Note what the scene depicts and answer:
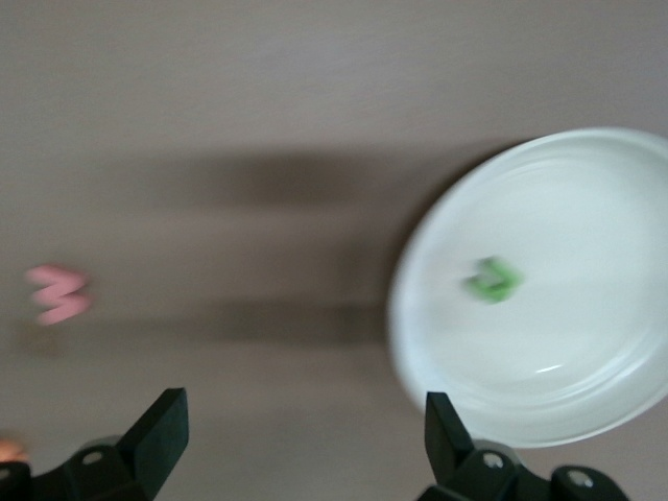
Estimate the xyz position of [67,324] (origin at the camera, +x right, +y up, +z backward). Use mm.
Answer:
(-167, -45, -248)

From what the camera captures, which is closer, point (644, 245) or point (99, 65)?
point (99, 65)

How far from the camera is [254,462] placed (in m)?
0.29

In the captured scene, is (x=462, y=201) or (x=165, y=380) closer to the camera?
(x=462, y=201)

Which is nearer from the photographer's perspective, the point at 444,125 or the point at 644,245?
the point at 444,125

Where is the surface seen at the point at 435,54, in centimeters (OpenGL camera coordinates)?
(5.3, 10.5, -21.4)

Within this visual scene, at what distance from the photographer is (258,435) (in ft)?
0.92

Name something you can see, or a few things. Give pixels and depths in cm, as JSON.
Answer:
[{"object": "beige plate", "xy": [583, 402], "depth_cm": 26.7}]

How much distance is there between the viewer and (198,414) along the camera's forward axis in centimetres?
27.2

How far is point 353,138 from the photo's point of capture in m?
0.22

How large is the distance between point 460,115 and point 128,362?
253mm

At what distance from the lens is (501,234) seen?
0.787 feet

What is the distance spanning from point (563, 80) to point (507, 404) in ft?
0.66

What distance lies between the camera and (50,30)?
202 mm

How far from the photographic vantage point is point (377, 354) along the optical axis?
0.867 ft

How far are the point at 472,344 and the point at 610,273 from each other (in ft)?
0.32

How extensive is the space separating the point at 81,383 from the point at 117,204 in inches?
4.92

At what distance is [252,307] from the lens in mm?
251
